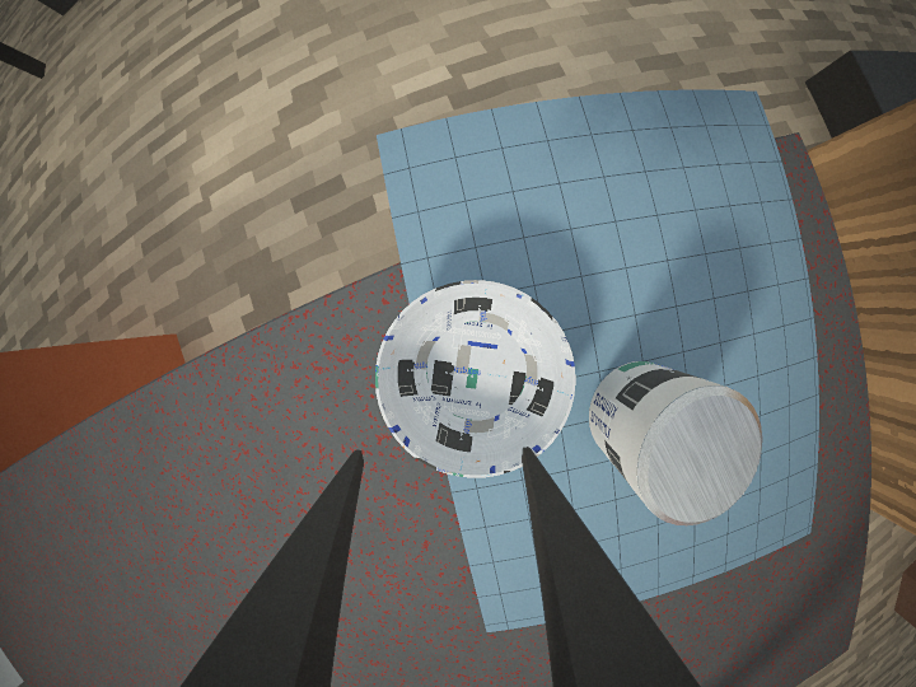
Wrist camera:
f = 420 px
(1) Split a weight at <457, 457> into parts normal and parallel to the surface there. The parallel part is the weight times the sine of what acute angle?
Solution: 67°
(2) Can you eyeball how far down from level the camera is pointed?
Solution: 84°
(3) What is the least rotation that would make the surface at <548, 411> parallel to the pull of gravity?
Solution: 25°
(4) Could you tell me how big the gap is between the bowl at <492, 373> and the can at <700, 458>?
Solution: 1.0 in
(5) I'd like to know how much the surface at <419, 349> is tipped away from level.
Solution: 56°
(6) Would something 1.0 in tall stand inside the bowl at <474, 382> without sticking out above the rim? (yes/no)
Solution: yes
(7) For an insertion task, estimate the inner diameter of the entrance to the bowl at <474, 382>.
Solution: 4.4 in
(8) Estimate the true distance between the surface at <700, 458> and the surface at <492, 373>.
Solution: 5.8 in
